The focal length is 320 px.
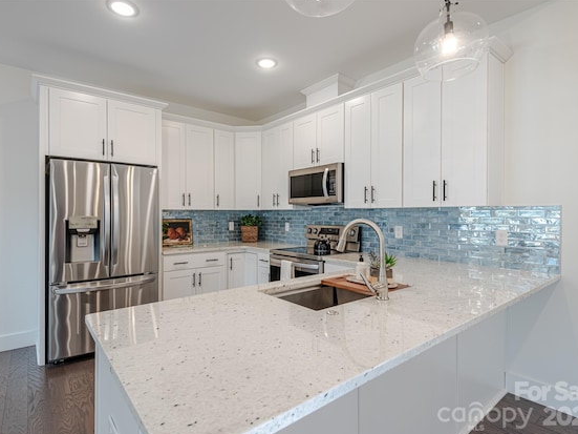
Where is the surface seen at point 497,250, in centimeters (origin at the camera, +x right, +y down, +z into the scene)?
(152, 25, 233)

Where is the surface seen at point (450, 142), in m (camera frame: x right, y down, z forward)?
(1.18, -0.54, 2.34)

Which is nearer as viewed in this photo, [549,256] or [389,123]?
[549,256]

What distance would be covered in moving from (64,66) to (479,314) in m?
3.80

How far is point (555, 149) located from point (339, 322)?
6.61ft

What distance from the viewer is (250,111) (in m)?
4.37

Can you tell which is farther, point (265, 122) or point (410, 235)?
point (265, 122)

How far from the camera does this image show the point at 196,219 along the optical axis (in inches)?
162

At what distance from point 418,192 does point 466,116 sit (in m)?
0.63

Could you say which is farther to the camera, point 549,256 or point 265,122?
point 265,122

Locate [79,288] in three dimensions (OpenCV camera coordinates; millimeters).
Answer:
(-1822, 620, 2758)

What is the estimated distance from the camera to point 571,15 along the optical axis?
6.72 ft

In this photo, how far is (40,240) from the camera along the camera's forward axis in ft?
8.67

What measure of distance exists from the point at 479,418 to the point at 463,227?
131 cm

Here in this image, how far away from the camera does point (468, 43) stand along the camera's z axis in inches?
55.1

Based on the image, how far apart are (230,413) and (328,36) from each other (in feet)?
8.65

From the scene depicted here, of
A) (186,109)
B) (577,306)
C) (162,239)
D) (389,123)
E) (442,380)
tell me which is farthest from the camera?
(186,109)

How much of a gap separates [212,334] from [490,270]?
200 cm

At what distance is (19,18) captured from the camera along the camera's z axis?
2.29 meters

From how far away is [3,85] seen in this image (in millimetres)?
3005

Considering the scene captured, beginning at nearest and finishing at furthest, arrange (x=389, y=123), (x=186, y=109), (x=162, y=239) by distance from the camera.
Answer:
(x=389, y=123)
(x=162, y=239)
(x=186, y=109)

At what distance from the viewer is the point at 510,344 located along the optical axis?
2.33 metres

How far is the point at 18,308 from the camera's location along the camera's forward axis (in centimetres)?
308
